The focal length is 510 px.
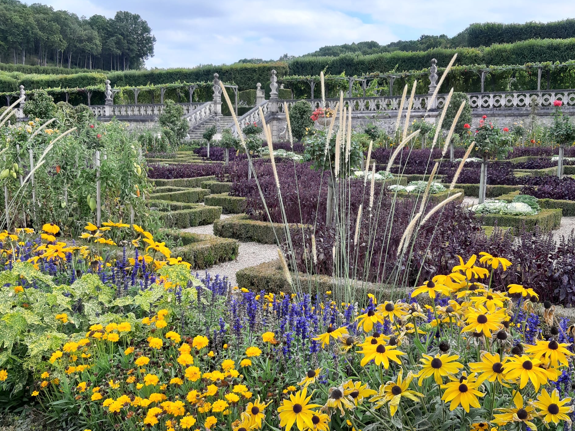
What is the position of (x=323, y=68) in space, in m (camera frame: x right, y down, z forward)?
(2.47, -10.03, 34.50)

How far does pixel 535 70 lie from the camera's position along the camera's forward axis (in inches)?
997

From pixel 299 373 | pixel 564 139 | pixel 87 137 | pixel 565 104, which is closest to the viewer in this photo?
pixel 299 373

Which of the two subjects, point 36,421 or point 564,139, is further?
point 564,139

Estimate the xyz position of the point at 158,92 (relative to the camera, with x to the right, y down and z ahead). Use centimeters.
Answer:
(-896, -854, 3511)

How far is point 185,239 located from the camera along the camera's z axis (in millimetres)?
6486

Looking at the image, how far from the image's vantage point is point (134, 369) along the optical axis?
240 cm

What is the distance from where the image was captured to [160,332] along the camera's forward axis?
2.69m

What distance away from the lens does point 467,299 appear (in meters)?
2.04

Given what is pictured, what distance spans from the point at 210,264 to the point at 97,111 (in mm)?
31227

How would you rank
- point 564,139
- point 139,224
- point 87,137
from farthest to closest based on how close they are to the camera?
point 564,139, point 87,137, point 139,224

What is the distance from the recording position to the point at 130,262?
3664 mm

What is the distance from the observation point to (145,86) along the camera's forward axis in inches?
1396

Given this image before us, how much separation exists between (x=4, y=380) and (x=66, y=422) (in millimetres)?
488

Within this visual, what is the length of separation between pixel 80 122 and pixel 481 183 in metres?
12.7

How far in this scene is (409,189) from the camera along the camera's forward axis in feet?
31.7

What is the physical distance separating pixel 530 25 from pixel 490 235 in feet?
122

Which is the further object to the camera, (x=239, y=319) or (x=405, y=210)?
(x=405, y=210)

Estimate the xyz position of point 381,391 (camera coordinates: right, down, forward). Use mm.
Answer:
(275, 515, 1482)

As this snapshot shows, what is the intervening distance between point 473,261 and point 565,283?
2295 mm

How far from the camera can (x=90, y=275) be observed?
296 centimetres

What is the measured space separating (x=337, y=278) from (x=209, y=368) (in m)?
0.88

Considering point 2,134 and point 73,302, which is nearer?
point 73,302
